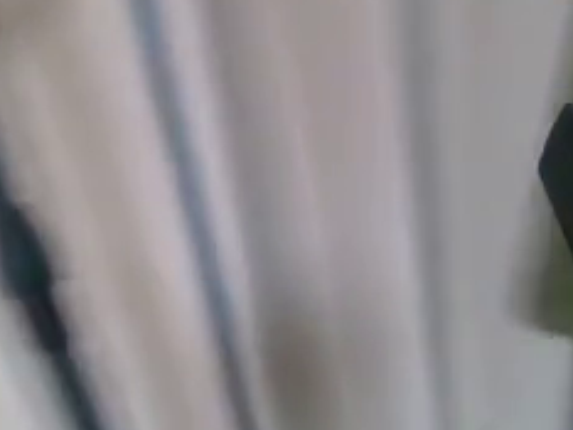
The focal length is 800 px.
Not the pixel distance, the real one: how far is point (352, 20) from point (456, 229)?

26.1 cm.

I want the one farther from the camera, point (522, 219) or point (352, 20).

Point (522, 219).

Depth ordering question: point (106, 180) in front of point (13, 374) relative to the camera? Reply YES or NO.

YES.

